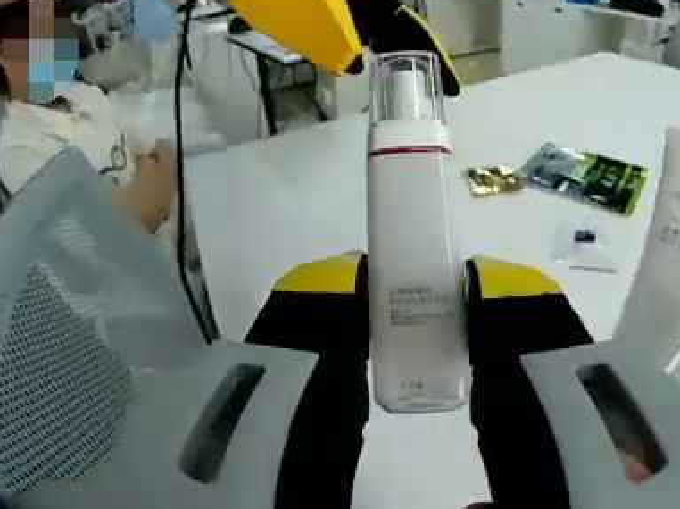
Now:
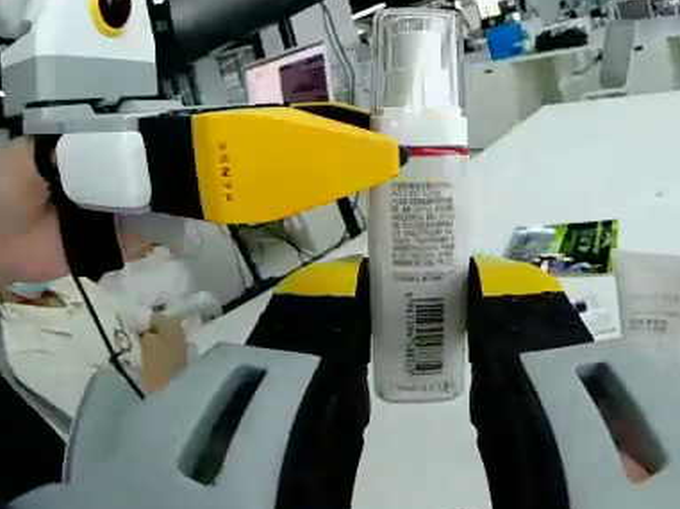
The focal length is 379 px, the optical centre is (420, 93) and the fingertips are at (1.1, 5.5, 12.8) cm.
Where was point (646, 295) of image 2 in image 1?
out of view
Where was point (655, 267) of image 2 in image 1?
out of view
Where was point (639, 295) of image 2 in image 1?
out of view
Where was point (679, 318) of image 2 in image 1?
out of view
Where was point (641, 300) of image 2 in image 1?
out of view
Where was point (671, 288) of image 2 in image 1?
out of view
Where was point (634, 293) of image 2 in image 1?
out of view
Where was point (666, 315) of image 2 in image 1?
out of view
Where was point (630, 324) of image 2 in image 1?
[662, 233]
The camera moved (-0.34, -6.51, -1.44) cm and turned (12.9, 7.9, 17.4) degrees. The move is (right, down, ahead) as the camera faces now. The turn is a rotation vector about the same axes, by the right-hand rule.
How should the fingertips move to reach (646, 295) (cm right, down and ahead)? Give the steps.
Same point in image 1: out of view, so can't triangulate
Depth by eye ≈ 15.1 cm
Right of the camera ≈ 11.8 cm
Down from the camera ≈ 10.6 cm
From the fingertips = (right, down, depth) − fingertips = (11.8, 10.6, 15.1) − (1.1, 5.5, 12.8) = (10.7, 5.1, 2.3) cm
Is that point where the fingertips would close? no
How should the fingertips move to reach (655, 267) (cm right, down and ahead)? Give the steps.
Same point in image 1: out of view, so can't triangulate
Depth by eye ≈ 14.9 cm
Right of the camera ≈ 11.8 cm
Down from the camera ≈ 8.8 cm
From the fingertips = (right, down, depth) − fingertips = (11.8, 8.8, 14.9) − (1.1, 5.5, 12.8) = (10.7, 3.3, 2.1) cm
Is that point where the fingertips would close? no
